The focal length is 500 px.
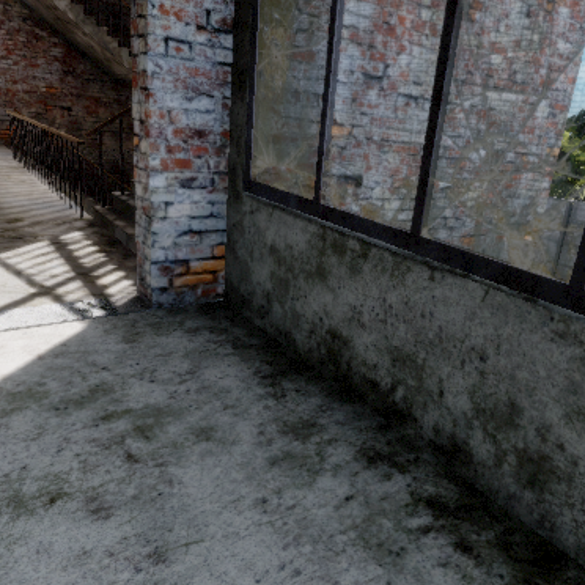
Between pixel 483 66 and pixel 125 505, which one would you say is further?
pixel 483 66

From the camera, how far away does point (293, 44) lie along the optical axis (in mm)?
3351

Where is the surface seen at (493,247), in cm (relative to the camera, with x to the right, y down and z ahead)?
(221, -49, 535)

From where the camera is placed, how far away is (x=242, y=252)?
336cm

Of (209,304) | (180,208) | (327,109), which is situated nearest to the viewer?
(327,109)

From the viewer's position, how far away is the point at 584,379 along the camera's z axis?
1530 millimetres

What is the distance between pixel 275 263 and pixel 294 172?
96 centimetres

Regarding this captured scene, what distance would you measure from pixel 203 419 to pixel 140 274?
5.10 feet

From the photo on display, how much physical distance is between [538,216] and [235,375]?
455 cm

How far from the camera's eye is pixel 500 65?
14.7 ft

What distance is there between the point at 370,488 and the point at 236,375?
102 centimetres

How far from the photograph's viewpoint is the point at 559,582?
1.54 metres

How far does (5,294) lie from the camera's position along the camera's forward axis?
3.47 metres

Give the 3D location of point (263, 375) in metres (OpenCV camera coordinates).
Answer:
(-0.14, 0.44, 2.70)

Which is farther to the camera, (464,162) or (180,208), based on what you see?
(464,162)

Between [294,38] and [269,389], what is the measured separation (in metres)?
2.31

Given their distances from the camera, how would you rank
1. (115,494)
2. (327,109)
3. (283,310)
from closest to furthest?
(115,494)
(327,109)
(283,310)

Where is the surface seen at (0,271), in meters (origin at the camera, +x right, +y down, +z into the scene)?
(-2.11, -0.16, 3.89)

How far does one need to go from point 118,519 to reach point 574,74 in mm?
5866

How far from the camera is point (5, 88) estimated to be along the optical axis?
1128cm

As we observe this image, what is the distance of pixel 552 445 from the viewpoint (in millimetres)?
1650

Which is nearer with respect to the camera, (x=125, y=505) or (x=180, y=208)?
(x=125, y=505)

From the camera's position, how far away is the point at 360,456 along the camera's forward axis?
209 cm
